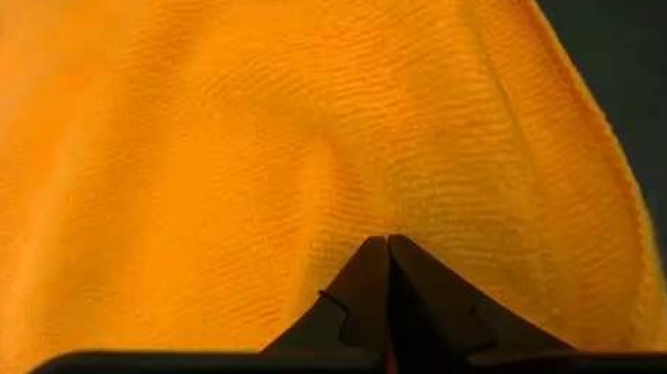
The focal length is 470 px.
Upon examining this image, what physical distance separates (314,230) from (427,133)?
0.121 feet

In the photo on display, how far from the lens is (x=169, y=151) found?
0.449ft

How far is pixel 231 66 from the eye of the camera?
0.13 meters

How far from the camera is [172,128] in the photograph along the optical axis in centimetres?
13.7

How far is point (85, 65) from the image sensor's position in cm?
15.3

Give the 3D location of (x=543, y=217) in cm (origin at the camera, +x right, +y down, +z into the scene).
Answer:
(4.7, 0.7, 10.3)

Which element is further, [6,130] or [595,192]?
[6,130]

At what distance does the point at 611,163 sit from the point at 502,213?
0.090 feet

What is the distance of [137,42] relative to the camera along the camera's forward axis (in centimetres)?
14.1

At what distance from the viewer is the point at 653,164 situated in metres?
0.10

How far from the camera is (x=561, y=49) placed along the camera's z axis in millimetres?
109

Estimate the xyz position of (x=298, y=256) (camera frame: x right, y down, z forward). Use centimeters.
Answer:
(-0.9, 1.8, 11.8)

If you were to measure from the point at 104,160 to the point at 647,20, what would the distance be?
0.15 meters

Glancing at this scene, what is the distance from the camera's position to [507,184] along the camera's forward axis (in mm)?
105

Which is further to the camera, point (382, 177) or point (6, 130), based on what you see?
point (6, 130)

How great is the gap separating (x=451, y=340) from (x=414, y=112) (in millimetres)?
64

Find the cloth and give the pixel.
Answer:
(366, 151)

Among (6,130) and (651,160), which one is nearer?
(651,160)
